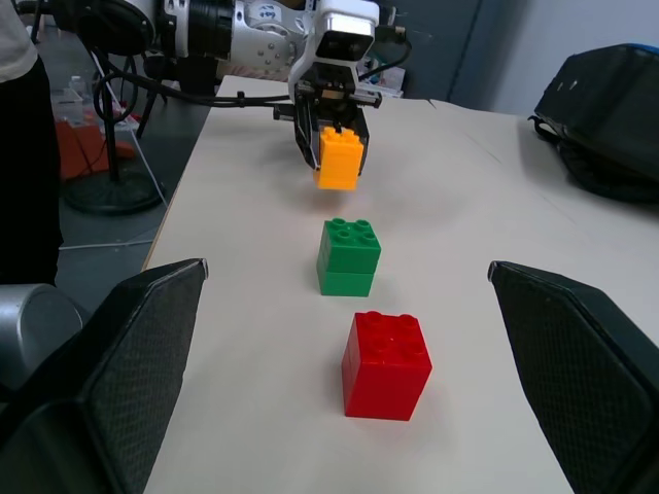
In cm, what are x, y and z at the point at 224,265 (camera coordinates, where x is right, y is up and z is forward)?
(-6.6, -1.2, 27.0)

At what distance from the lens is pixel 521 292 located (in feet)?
0.284

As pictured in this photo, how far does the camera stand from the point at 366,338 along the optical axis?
0.181 m

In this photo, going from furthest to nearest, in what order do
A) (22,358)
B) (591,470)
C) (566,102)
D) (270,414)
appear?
(566,102), (22,358), (270,414), (591,470)

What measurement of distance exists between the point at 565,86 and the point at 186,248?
0.566 metres

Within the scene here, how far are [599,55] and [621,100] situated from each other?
8.9cm

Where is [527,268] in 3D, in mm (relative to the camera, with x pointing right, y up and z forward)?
(45, -5, 90)

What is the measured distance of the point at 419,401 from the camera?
20.2cm

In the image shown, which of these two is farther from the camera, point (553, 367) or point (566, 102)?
point (566, 102)

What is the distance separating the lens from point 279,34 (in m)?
0.368

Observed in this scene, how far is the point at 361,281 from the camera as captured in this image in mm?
255

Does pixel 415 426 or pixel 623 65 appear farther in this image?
pixel 623 65

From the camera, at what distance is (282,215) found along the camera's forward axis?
0.334 meters

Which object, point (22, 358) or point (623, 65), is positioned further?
point (623, 65)

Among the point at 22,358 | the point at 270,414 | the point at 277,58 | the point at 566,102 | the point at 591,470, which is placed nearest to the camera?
the point at 591,470

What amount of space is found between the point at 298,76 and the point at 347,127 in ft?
0.198

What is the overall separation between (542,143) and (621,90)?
8.18 inches

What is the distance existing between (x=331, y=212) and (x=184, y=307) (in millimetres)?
268

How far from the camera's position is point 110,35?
33.5 centimetres

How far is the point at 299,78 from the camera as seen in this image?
0.347m

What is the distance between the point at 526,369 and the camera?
0.276ft

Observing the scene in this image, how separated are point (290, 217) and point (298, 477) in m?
0.207

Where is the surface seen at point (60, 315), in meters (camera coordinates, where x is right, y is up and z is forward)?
(-0.229, -0.060, 0.349)
